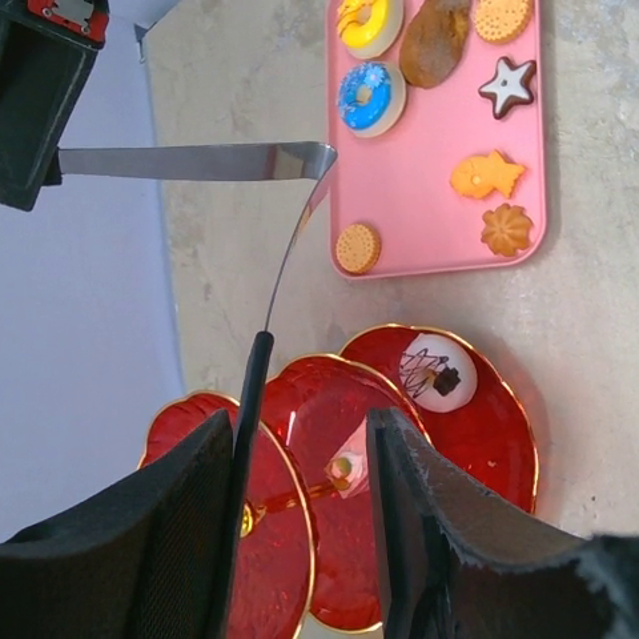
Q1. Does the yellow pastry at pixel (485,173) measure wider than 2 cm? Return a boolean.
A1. true

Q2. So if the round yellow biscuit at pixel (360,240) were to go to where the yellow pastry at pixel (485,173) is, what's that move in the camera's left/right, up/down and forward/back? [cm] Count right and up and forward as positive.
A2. [10.2, 4.4, -8.0]

